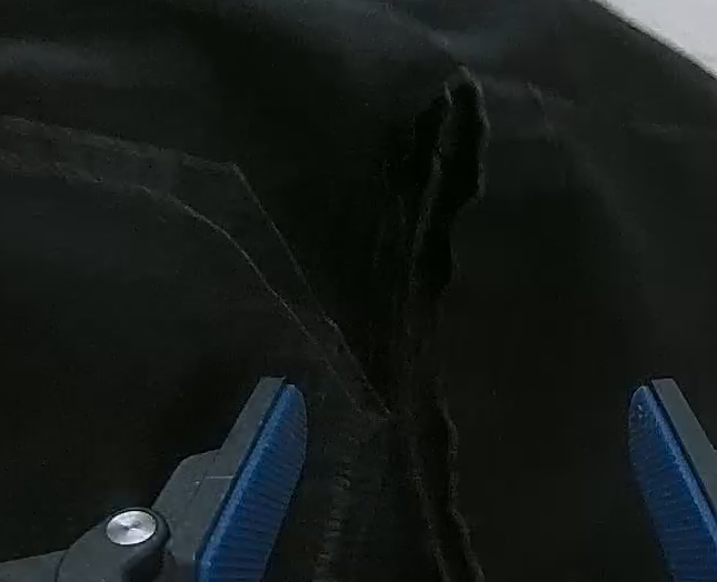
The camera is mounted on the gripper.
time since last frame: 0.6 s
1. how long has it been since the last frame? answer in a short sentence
it's been 0.6 s since the last frame.
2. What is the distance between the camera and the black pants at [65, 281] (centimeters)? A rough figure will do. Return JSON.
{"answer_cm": 13}
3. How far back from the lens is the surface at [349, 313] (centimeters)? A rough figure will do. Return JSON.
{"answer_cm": 15}
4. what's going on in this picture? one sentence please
a gripper with two blue ridged fingertips is held open over dark, creased fabric with stitched seams, which looks like a piece of clothing.
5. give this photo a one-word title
fabric
